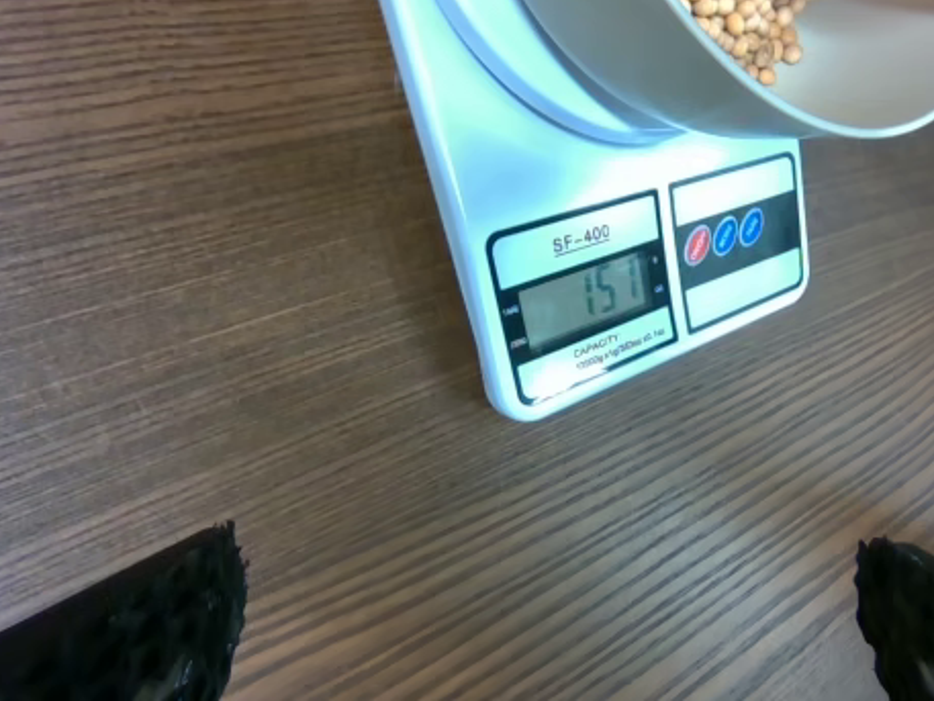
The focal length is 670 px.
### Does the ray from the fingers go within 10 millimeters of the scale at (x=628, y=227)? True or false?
false

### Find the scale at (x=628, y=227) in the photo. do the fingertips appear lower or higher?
lower

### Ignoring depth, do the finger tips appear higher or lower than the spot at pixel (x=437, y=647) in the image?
higher

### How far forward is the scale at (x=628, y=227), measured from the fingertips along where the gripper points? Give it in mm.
roughly 142 millimeters

